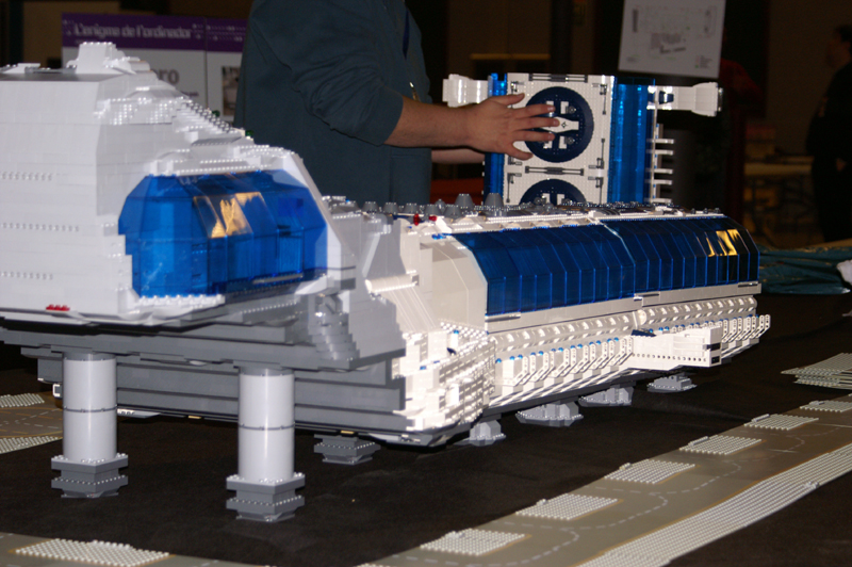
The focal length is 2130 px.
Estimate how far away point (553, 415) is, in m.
3.099
